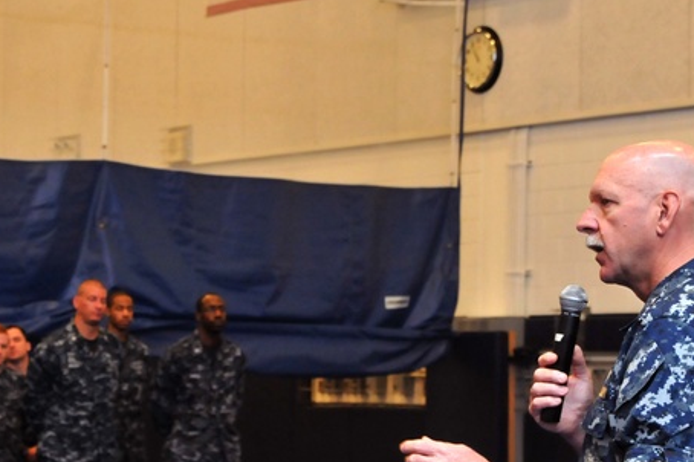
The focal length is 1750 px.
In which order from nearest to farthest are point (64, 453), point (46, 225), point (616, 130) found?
point (64, 453) → point (46, 225) → point (616, 130)

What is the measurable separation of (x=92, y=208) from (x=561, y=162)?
4096 millimetres

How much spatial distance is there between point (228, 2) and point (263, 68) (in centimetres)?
51

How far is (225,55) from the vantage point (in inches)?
455

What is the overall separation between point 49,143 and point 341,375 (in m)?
2.60

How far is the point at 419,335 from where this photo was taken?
40.4 feet

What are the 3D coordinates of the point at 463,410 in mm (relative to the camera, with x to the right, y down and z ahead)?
(888, 1372, 13432)

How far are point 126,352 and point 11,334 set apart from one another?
682 millimetres

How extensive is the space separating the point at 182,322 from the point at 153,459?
599 centimetres

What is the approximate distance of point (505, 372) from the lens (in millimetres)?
13266

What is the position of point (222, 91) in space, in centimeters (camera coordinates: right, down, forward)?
(-82, -93, 1154)

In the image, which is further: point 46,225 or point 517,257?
point 517,257

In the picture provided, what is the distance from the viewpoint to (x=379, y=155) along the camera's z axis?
12538 millimetres

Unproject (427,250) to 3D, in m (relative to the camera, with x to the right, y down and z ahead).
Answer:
(0.57, 0.14, 12.48)

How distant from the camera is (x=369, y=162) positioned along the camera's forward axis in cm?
1231

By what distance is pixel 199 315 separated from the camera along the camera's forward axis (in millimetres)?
9125

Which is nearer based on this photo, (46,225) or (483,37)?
(46,225)

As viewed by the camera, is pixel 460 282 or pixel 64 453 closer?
pixel 64 453

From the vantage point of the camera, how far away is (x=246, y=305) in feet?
36.9

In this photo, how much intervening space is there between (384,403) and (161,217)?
4299 millimetres

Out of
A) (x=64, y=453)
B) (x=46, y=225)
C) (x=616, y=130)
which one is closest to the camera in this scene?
(x=64, y=453)

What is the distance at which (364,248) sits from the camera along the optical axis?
12.0m

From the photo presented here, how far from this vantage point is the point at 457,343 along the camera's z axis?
13500 millimetres
